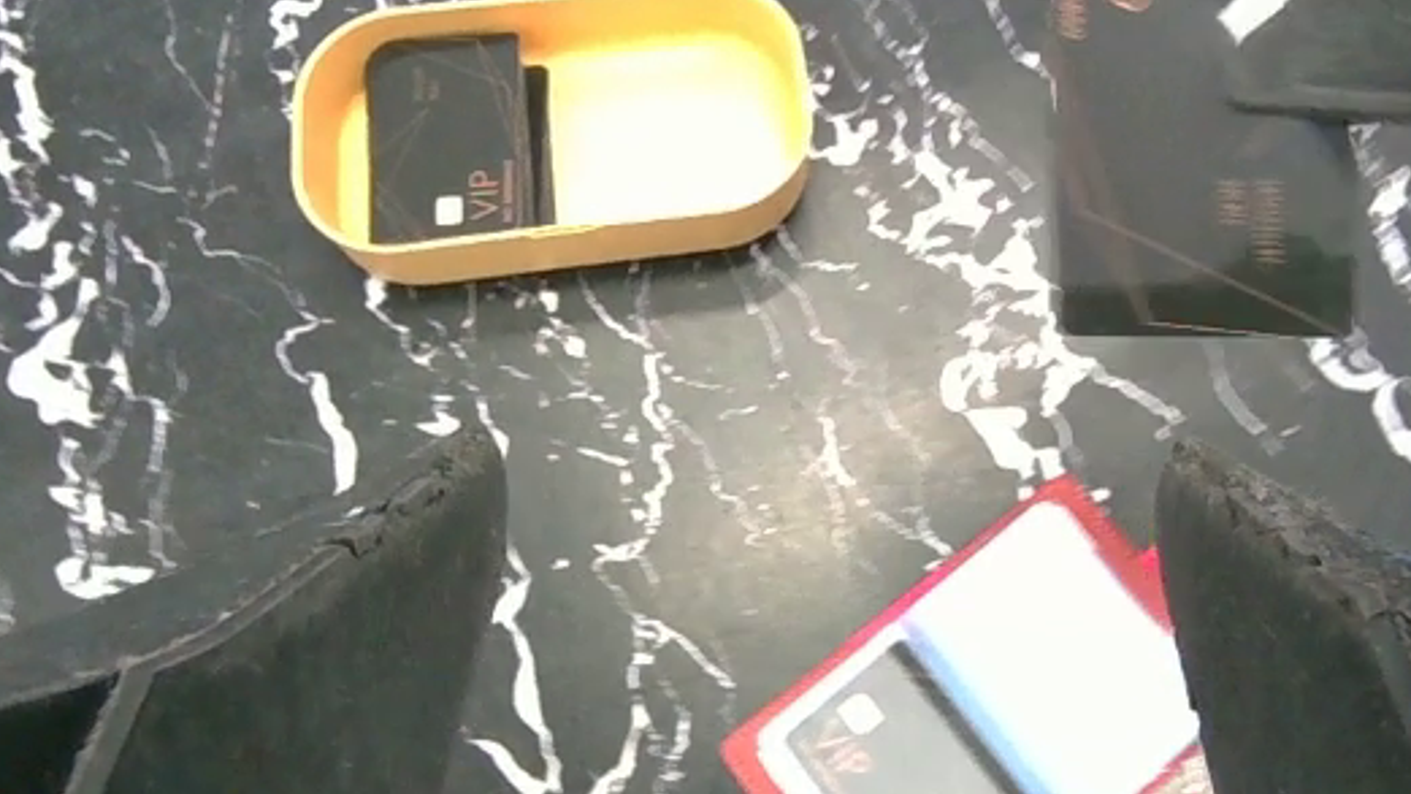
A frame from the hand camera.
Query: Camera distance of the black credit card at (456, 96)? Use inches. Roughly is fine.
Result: 18 in.
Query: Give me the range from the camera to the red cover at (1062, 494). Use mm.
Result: 434 mm.
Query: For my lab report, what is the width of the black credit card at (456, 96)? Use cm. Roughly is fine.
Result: 6 cm.
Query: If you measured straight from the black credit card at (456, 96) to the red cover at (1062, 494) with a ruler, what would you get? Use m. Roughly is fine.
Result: 0.28 m.
